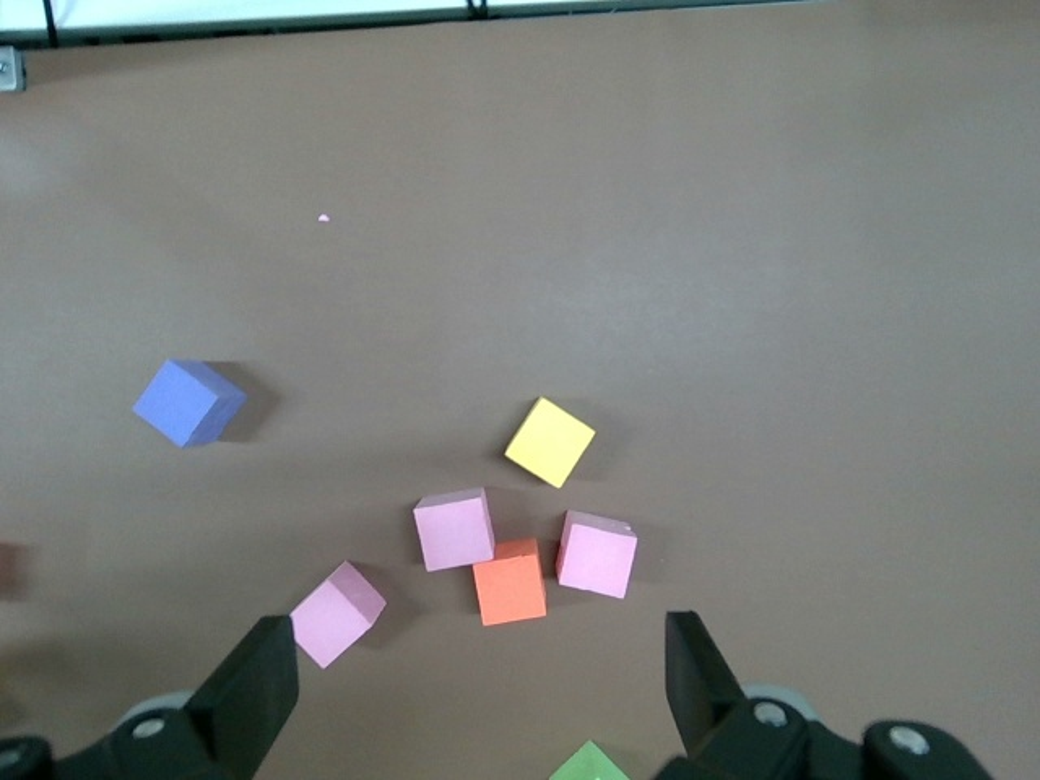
Input: In a horizontally flipped copy of this photo, which side of the pink cube at x=345, y=605 would the yellow block at x=550, y=439 be on: left or right?
Output: left
Input: To approach the yellow block at x=550, y=439 from the side facing the pink cube at x=345, y=605, do I come in from the right or left, in the camera view?
Output: left
